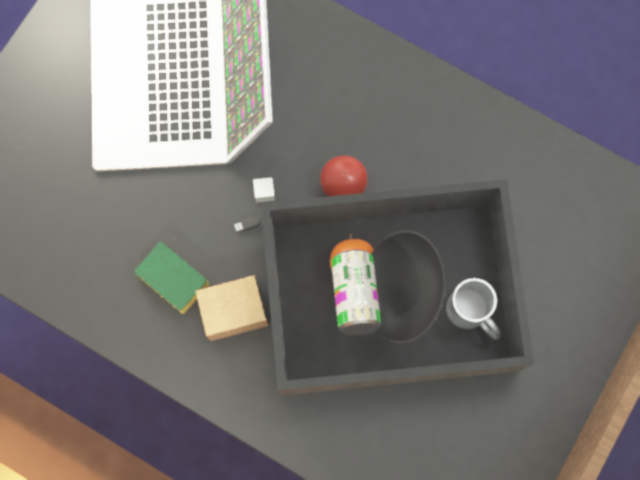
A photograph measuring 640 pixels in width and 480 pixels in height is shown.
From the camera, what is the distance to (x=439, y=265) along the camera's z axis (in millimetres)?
1546

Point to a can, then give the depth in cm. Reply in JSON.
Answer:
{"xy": [355, 292], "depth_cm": 154.0}

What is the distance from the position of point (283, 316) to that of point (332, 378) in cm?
18.2

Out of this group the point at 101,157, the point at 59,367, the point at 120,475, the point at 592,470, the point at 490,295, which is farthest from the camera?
the point at 59,367

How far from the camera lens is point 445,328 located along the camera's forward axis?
66.29 inches

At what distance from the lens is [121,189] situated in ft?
5.716

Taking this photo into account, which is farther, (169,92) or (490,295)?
(169,92)

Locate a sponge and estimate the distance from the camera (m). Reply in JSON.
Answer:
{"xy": [171, 277], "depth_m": 1.671}

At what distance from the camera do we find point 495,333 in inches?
63.43

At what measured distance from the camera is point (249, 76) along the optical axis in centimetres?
163.5

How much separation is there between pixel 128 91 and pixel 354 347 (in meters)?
0.601

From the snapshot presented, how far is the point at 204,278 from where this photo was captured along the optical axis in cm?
167.0

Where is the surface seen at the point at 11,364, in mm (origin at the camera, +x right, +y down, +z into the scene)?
(-771, 311, 2503)

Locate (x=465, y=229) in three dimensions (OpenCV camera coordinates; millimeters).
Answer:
(250, -18, 1721)

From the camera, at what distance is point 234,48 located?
1.715m

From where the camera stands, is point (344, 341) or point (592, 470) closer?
point (592, 470)

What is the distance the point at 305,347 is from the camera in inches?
66.05

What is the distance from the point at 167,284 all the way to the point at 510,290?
1.850ft

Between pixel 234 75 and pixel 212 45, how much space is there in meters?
0.112
